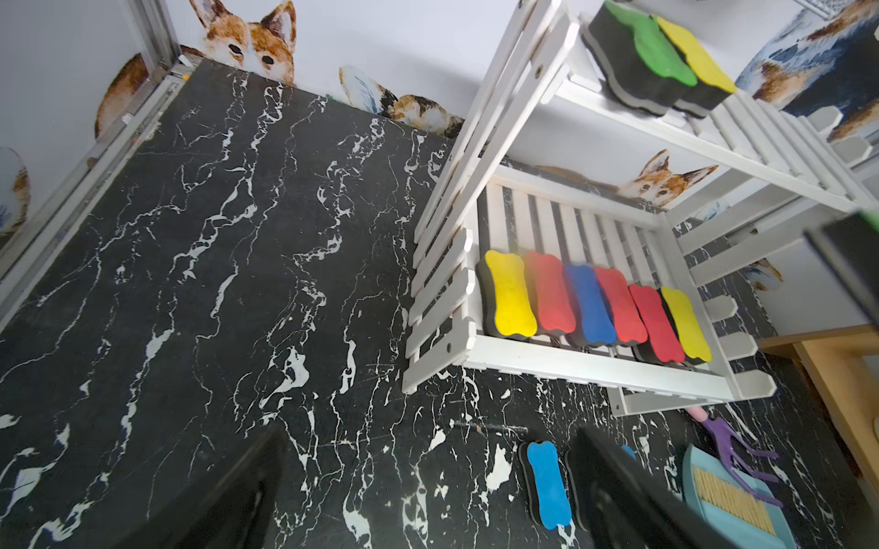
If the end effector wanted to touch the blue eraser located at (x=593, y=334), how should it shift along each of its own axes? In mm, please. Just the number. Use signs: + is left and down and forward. (-136, 73, 141)
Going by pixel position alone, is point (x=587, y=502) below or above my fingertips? below
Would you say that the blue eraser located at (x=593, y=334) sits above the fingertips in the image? yes
